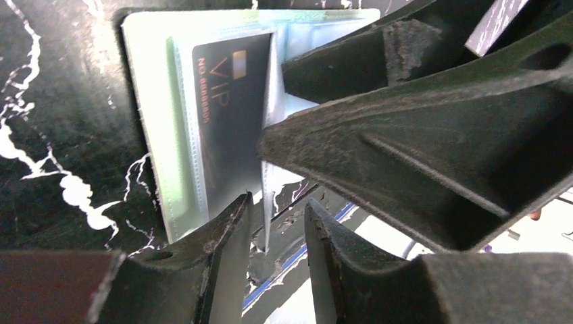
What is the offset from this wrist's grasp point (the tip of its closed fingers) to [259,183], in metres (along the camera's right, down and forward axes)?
(-0.011, -0.006, 0.029)

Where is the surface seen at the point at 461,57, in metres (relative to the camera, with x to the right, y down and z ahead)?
(0.084, -0.050, 0.134)

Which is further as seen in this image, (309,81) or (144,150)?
(309,81)

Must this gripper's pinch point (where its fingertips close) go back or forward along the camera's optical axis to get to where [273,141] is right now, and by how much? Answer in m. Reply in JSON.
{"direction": "back", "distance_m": 0.051}

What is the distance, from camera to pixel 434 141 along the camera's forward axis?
3.50 inches

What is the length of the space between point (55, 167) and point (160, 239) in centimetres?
6.1

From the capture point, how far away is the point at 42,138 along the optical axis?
9.1 centimetres

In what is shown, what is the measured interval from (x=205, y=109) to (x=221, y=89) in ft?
0.04

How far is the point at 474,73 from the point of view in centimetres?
7.6

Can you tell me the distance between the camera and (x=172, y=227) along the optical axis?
143 mm

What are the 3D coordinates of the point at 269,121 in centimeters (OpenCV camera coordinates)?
(-0.6, -2.2, 14.7)

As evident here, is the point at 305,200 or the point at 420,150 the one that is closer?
the point at 420,150

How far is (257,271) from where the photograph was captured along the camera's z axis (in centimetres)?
23.0

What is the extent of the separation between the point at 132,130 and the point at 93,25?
1.45 inches

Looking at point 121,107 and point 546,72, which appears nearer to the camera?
point 546,72

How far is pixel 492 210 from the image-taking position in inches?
3.40

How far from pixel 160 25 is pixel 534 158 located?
12.5cm

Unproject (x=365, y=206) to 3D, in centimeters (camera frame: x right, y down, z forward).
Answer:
(3.0, 1.5, 10.2)

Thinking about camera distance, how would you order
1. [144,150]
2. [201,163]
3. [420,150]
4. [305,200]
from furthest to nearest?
[305,200] → [201,163] → [144,150] → [420,150]

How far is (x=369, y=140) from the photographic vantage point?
0.09m

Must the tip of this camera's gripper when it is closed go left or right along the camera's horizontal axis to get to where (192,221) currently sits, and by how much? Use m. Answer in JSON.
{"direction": "left", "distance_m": 0.044}

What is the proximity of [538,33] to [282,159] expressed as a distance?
77mm

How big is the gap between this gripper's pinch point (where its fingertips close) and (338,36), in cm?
10.2

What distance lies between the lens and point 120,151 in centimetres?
11.1

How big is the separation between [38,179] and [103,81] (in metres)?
0.04

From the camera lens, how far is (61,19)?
0.08 m

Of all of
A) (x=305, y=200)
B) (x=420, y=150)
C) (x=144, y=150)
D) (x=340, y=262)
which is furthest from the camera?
(x=305, y=200)
